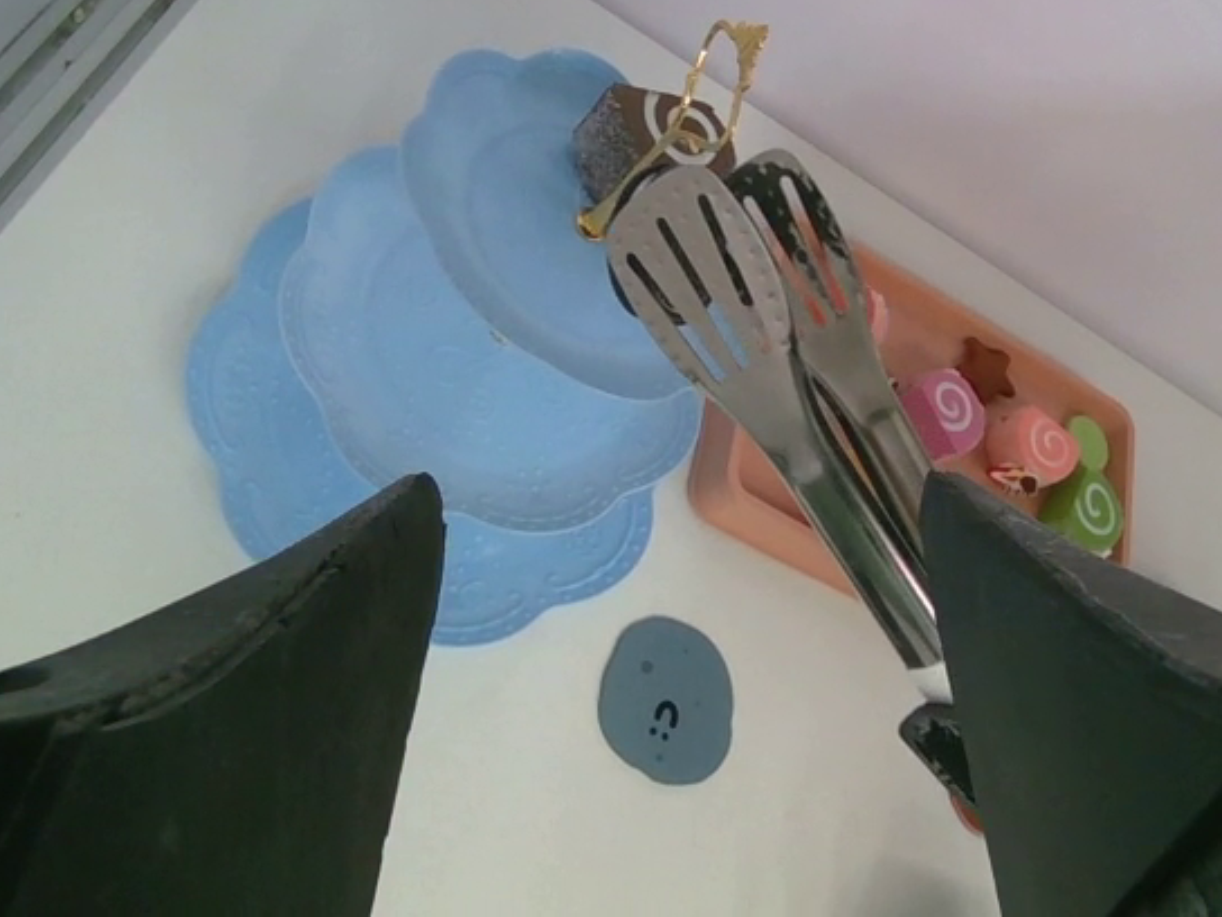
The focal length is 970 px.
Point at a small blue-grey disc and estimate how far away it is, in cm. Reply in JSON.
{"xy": [663, 709], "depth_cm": 53.4}
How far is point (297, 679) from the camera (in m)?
0.09
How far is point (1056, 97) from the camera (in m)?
0.66
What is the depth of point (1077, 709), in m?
0.09
